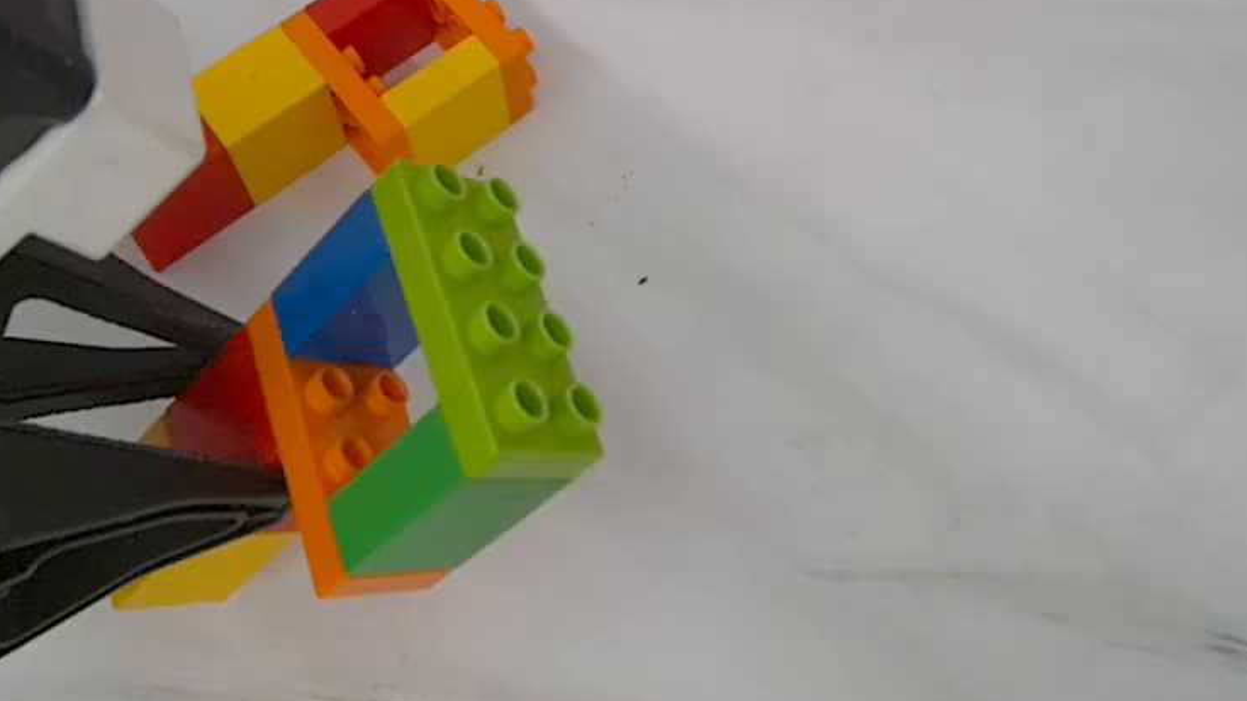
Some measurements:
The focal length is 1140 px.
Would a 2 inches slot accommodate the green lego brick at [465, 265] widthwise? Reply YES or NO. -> YES
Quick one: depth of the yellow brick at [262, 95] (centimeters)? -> Close to 37.0 centimeters.
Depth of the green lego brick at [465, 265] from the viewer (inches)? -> 8.5 inches.
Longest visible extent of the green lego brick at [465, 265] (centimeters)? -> It measures roughly 6.2 centimeters.
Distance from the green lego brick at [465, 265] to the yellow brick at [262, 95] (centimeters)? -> It's about 18.3 centimeters.
